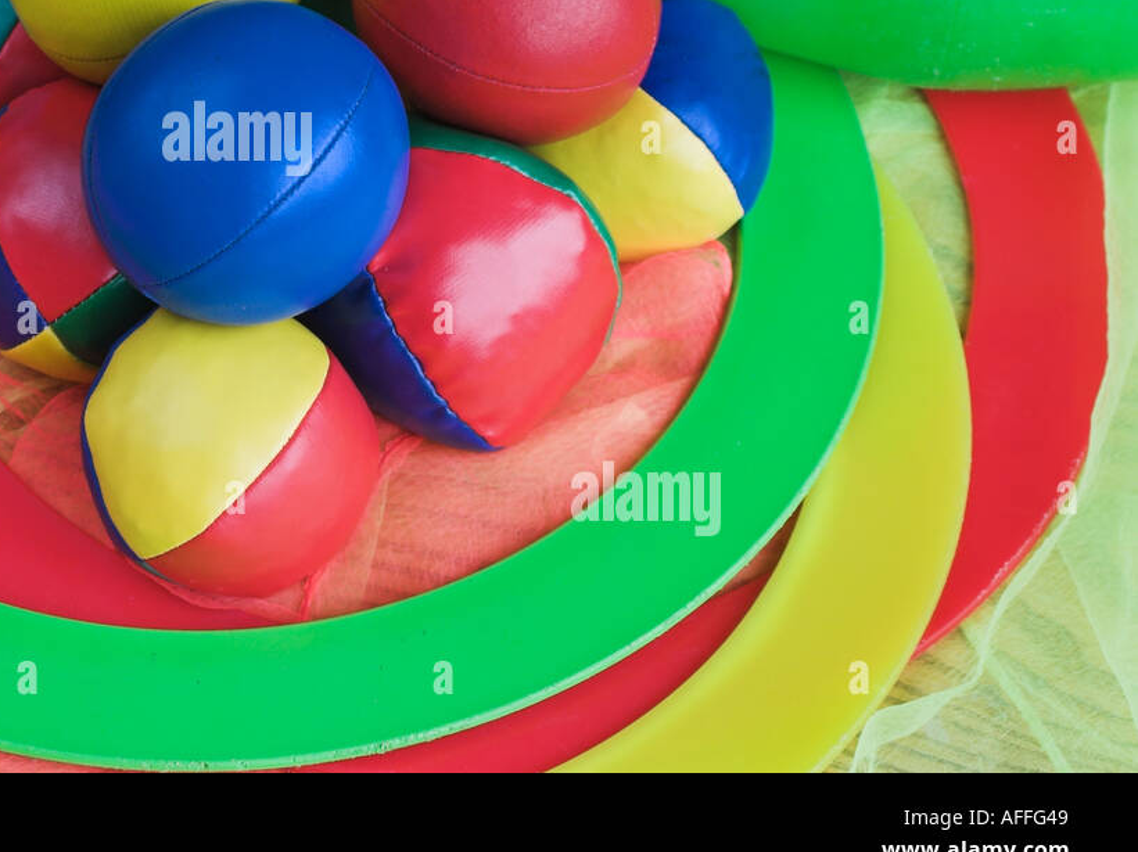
Give me the width of the multicolored juggling ball at 476,295, please. Reply in plain English.

6.3cm wide.

